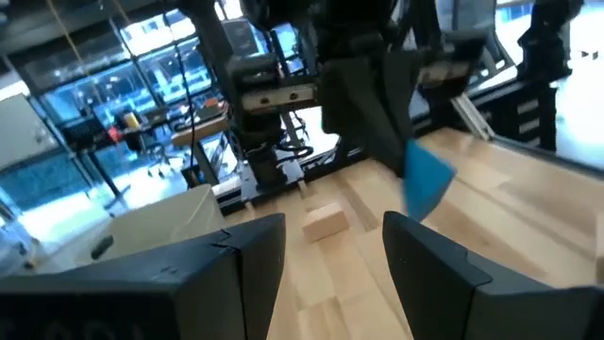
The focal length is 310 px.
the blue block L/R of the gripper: Right.
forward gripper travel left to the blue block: 5 cm.
